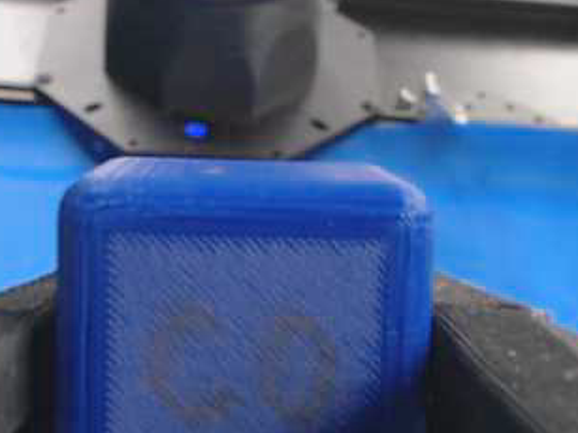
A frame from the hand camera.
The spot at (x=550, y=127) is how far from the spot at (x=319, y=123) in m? 0.137 m
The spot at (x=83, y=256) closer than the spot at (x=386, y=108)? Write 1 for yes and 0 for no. 1
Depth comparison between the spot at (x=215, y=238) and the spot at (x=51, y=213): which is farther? the spot at (x=51, y=213)
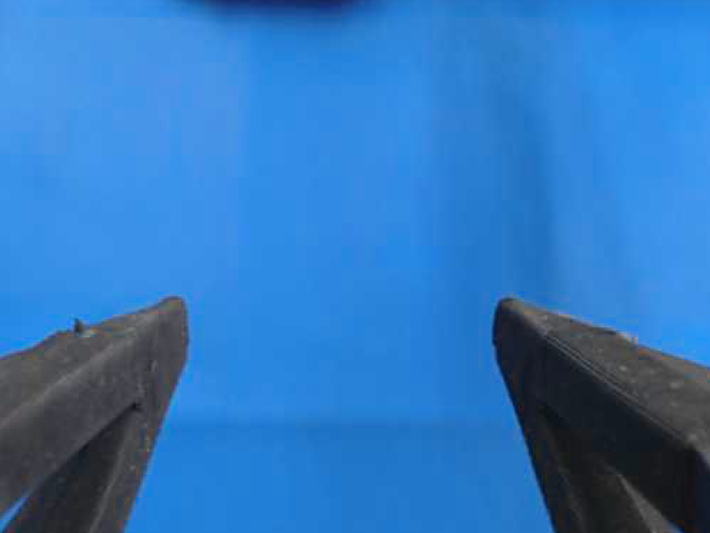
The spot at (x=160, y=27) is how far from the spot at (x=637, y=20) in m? 0.273 m
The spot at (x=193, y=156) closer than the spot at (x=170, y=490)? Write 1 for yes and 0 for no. 0
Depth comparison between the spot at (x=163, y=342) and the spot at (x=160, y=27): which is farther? the spot at (x=160, y=27)
